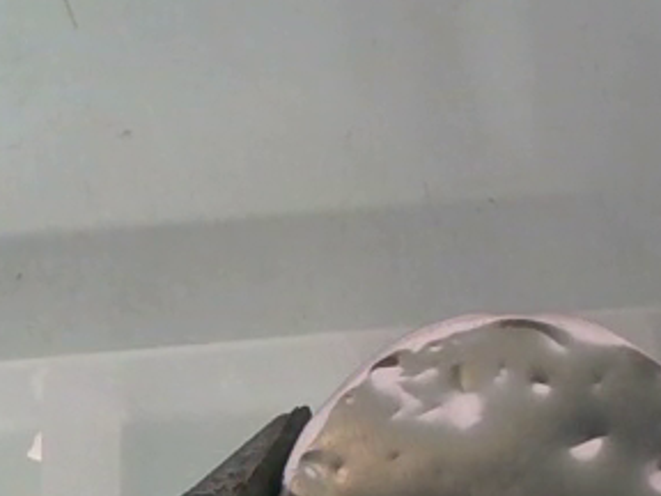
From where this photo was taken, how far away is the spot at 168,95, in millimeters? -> ~333 millimeters
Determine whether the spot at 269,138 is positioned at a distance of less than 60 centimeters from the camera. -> yes
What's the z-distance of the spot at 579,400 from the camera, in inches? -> ~4.4 inches
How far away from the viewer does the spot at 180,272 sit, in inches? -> ~12.3 inches
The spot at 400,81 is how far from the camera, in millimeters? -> ~326 millimeters
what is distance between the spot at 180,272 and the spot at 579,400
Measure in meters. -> ~0.211 meters
